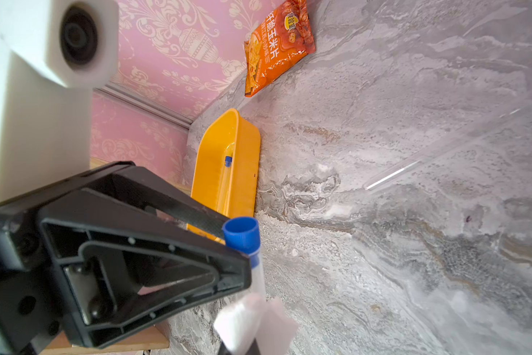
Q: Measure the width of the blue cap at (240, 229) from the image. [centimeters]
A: 1.5cm.
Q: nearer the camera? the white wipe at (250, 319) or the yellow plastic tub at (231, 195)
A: The white wipe.
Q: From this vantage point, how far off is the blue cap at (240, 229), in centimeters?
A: 10.8cm.
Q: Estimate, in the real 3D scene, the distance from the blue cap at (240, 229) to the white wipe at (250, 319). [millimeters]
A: 37mm.
